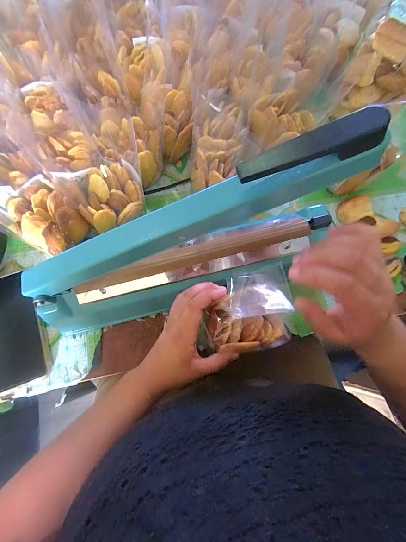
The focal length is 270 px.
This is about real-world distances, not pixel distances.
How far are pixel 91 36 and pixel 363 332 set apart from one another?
59.1cm

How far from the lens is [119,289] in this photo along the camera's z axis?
33.9cm

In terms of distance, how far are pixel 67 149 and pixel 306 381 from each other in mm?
535

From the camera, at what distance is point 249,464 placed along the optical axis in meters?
0.18

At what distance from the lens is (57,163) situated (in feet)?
1.28

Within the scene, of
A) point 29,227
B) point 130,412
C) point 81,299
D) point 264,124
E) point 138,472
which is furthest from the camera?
point 264,124

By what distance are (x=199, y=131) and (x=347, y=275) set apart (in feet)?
1.08

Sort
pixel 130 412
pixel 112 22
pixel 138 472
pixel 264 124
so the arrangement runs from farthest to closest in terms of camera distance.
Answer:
pixel 112 22
pixel 264 124
pixel 130 412
pixel 138 472

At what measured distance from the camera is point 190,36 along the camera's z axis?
453 mm

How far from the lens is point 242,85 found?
1.392 feet

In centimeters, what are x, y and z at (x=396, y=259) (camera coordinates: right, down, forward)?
(30.2, -1.8, 41.8)

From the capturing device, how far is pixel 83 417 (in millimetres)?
275

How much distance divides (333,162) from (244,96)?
11.03 inches

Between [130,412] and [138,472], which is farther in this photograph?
[130,412]

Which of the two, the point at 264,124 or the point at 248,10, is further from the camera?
the point at 248,10

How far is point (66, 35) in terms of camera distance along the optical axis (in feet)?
1.47

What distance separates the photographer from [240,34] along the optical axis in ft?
1.50

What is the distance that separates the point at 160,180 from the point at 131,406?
13.98 inches

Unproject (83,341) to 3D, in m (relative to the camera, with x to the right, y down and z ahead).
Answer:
(-0.173, 0.102, 0.385)

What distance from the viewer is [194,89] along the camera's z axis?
432mm

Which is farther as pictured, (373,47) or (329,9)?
(329,9)

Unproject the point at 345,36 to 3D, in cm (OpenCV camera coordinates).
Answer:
(24.0, -39.4, 45.1)

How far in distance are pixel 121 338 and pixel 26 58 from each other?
47.8 cm
